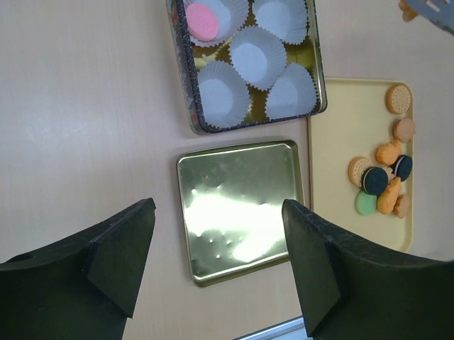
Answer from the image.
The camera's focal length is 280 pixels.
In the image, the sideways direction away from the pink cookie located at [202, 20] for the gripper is right.
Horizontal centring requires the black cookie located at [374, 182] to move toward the left.
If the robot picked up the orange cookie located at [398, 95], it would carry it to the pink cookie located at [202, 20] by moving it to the left in the frame.
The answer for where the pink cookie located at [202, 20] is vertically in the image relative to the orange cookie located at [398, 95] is up.
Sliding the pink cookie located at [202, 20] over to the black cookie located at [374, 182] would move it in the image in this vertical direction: down.
